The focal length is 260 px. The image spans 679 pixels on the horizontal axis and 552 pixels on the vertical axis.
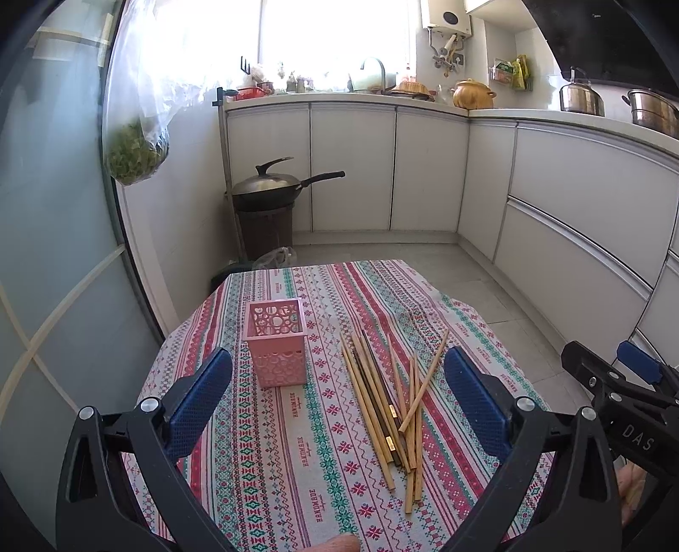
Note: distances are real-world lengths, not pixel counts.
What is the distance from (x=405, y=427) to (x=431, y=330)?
0.217 metres

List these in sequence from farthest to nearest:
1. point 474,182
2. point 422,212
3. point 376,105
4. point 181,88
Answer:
1. point 422,212
2. point 474,182
3. point 376,105
4. point 181,88

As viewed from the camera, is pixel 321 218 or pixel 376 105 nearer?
pixel 376 105

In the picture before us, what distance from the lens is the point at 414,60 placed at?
129.0 cm

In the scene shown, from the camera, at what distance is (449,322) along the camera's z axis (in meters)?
0.462

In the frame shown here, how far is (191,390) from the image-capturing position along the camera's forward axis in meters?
0.076

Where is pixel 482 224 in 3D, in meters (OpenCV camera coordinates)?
(0.693, -0.260, 1.121)

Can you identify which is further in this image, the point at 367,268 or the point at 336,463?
the point at 367,268

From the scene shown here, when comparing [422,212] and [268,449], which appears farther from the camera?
[422,212]

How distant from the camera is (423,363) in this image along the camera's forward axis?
14.98 inches

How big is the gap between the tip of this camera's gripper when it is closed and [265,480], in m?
0.228

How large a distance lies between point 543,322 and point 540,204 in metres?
0.432

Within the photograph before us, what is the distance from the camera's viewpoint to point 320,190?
1227 millimetres

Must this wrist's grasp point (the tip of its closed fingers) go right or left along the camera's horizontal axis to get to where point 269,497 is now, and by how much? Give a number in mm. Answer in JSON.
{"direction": "left", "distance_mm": 76}

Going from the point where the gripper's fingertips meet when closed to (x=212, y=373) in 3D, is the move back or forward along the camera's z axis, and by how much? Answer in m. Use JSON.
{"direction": "back", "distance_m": 0.040}

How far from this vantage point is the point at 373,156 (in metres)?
1.154

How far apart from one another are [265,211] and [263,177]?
5.58 inches

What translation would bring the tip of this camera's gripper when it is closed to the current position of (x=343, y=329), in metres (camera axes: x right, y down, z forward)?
(0.007, 0.055, 0.321)

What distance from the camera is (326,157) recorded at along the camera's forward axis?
1.143m

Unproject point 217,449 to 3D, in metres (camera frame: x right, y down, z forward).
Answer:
(-0.150, 0.212, 0.247)

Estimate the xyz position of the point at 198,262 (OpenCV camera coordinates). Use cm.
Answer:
(-51.2, -5.6, 85.4)

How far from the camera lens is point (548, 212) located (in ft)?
2.197

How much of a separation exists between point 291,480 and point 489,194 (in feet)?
4.126

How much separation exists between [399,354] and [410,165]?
3.511 feet

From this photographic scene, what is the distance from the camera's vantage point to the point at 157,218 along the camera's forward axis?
57.1cm

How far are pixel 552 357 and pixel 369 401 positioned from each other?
2.591ft

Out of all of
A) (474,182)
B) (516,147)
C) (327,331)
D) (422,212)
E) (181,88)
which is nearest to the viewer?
(181,88)
